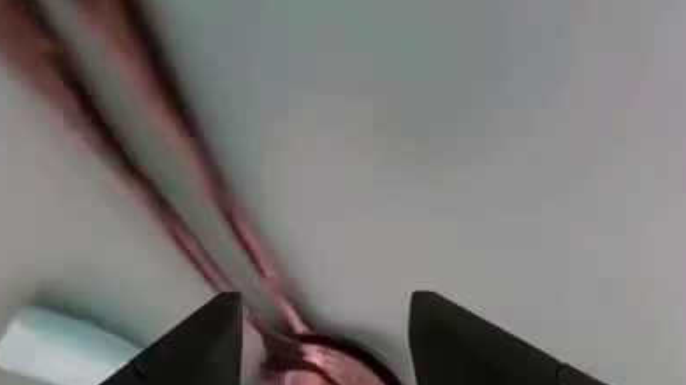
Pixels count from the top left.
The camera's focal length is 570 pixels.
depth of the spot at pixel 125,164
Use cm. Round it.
13 centimetres
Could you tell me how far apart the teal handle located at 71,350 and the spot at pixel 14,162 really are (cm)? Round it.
6 centimetres
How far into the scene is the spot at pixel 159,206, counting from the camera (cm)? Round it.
13 centimetres
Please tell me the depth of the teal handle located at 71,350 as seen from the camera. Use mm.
149 millimetres
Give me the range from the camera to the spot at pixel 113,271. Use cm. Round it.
14 centimetres
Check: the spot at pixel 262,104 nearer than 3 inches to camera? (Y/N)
N
